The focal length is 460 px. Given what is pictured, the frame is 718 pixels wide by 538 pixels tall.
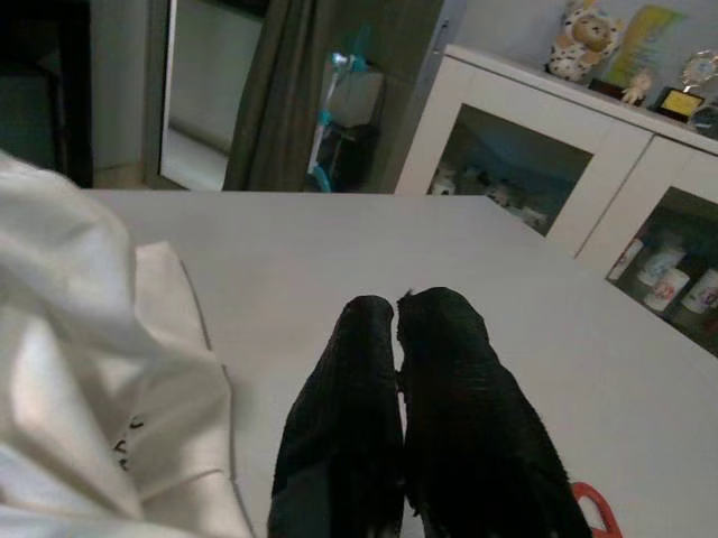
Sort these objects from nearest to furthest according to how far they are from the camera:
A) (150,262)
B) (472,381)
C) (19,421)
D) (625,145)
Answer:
(472,381)
(19,421)
(150,262)
(625,145)

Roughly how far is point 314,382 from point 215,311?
0.906 ft

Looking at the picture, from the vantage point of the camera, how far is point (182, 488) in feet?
0.648

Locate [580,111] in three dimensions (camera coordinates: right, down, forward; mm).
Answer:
(416, -283, 831)

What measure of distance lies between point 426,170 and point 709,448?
71.1 cm

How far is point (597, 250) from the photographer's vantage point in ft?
2.950

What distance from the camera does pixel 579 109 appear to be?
0.830 metres

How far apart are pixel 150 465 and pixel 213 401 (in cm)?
5.0

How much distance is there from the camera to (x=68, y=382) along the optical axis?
0.436 ft

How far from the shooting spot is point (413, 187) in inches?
39.60

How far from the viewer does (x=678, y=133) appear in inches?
31.12

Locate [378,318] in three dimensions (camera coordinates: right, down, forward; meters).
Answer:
(0.004, 0.010, 0.082)

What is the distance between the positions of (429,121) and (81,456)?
91.3cm

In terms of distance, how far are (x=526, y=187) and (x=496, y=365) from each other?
0.979 meters

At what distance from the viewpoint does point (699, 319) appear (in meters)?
0.916

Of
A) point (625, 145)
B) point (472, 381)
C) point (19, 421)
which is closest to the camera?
point (472, 381)

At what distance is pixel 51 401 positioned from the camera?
12.6cm

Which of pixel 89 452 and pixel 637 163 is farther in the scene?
pixel 637 163

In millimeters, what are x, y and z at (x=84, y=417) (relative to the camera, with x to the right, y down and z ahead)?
(-79, 45, 131)

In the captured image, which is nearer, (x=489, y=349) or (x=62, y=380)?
(x=489, y=349)

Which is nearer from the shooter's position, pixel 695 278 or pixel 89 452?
pixel 89 452

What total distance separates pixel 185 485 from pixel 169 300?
12.7 centimetres

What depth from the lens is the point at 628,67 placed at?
980 mm
